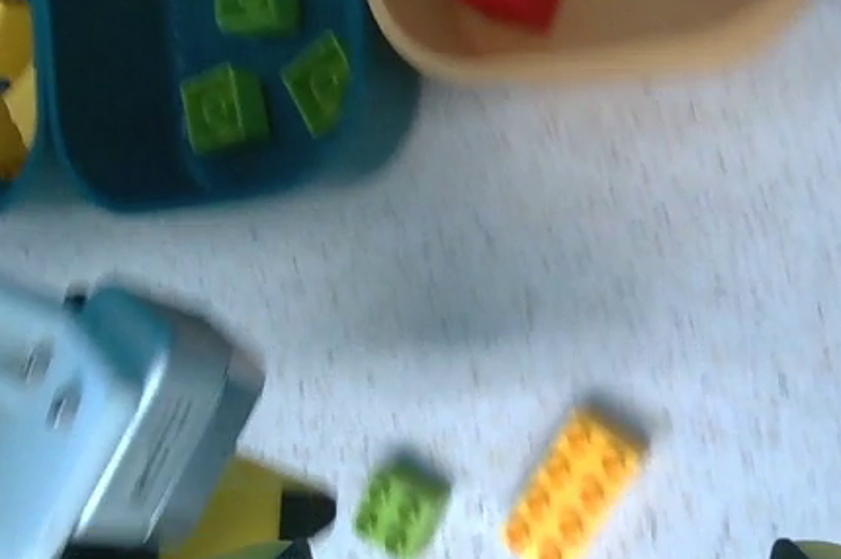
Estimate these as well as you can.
Please work out how wide the light green lego @ column 401, row 507 is. Report lengths in cm. 3.5 centimetres
Planning a pinch grasp on the small green brick @ column 223, row 100: how wide is it (cm)? 3.9 centimetres
